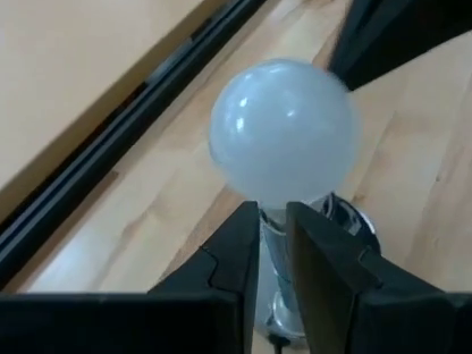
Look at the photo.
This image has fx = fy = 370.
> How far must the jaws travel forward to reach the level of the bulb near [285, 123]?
22 mm
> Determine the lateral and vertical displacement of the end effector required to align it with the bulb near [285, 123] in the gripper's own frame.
Right: 5 mm / up: 23 mm
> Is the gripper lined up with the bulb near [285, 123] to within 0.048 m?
Yep
